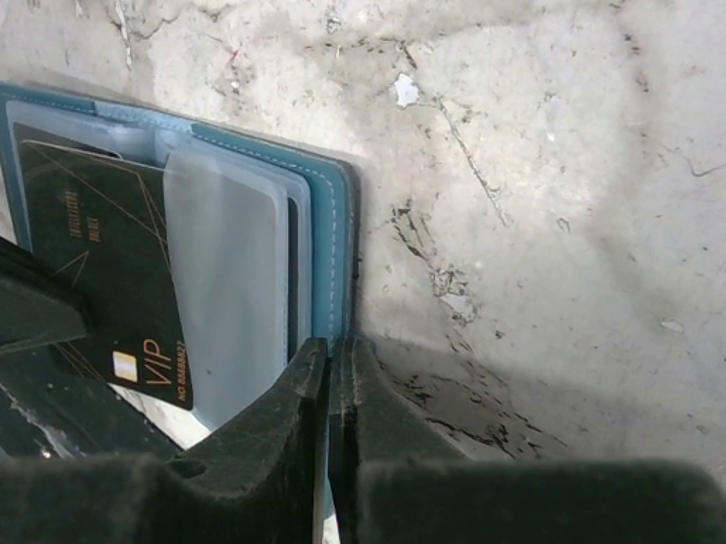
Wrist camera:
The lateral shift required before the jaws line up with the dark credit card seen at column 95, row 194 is seven centimetres to the left.
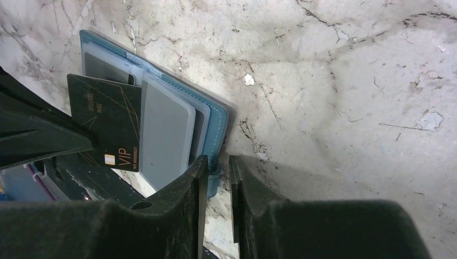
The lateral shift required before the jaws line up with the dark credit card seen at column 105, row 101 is nine centimetres to the left.
